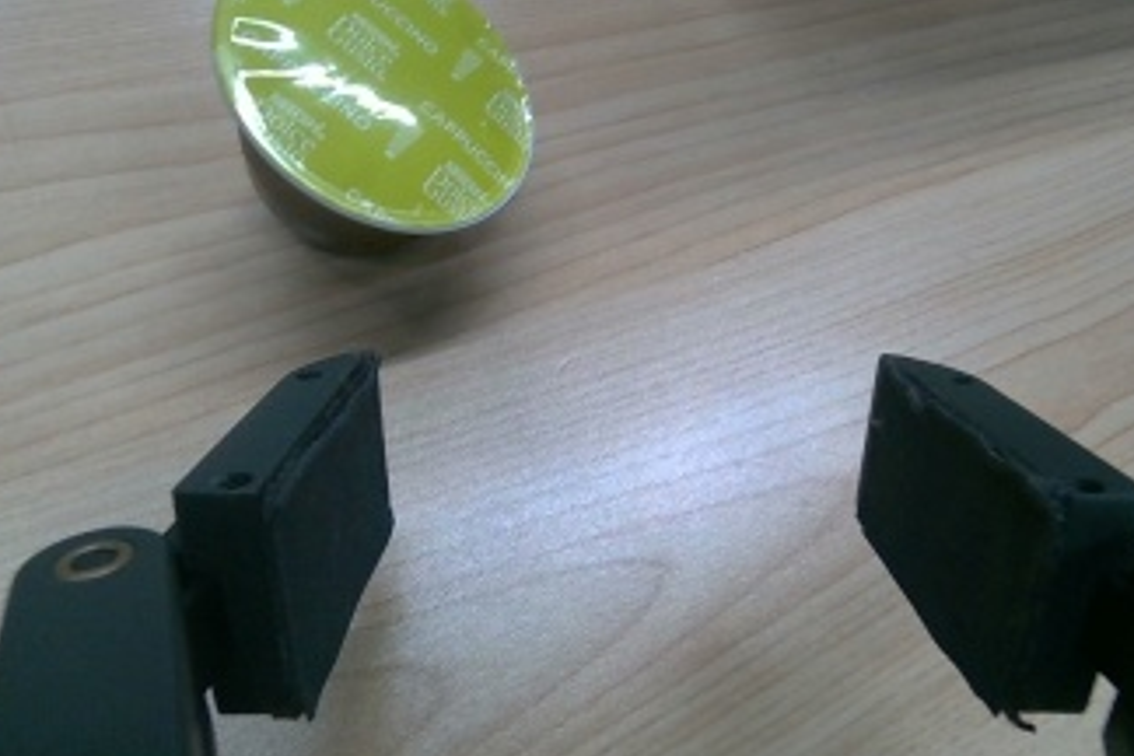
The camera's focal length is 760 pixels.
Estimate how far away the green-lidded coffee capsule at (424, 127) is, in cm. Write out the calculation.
Real size ≈ 4.9 cm
Opposite edges: (239, 127), (530, 127)
Apparent size = 530 − 239 = 291 px
Depth = focal length × real size ÷ apparent size = 760 × 4.9 ÷ 291 = 12.8 cm
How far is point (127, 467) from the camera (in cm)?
12.0
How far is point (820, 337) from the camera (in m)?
0.15
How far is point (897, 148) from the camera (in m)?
0.19
